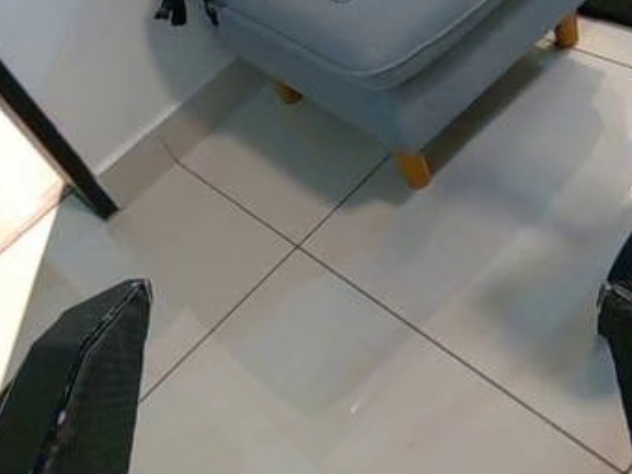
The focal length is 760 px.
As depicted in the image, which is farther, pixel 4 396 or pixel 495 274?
pixel 495 274

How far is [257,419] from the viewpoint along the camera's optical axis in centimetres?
99.7

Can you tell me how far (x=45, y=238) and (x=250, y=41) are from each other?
0.56m

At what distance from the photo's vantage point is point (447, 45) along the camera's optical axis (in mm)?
875

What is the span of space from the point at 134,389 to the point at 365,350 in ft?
3.00

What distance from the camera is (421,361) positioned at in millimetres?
969

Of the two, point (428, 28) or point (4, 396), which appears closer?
point (4, 396)

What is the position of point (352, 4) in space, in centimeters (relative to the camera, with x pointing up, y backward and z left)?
(27.3, -87.2, -4.2)

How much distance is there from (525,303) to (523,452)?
190 millimetres

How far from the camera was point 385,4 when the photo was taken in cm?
85.6

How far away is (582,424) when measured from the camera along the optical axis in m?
0.86

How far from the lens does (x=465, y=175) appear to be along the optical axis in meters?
1.12

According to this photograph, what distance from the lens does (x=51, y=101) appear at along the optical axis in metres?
1.16

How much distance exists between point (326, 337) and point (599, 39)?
2.126ft

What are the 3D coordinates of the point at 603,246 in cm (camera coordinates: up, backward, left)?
(-1.0, -97.5, -37.0)

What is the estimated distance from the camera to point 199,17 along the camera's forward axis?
1.21m

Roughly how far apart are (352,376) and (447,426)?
14.2 cm

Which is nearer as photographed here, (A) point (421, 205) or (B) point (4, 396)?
(B) point (4, 396)

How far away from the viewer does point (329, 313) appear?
1057 mm

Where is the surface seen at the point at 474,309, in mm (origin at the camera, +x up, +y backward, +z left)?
(-92, -986, -206)

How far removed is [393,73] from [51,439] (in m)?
0.82
